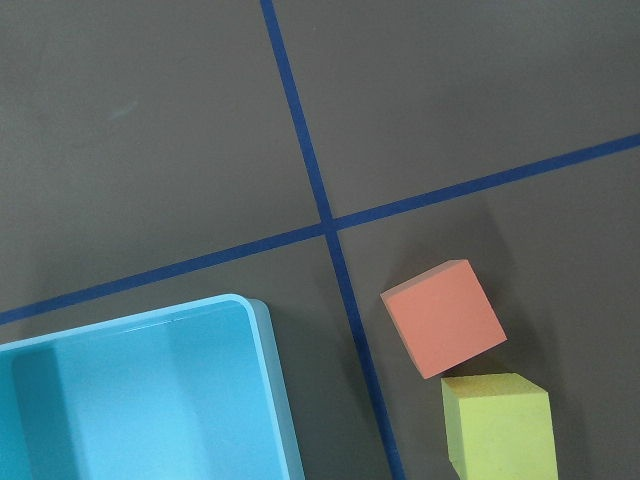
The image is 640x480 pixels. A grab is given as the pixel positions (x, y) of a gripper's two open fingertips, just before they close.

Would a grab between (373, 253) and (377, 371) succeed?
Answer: No

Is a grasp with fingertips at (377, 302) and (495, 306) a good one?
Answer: Yes

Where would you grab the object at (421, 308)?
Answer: [[384, 339], [488, 289]]

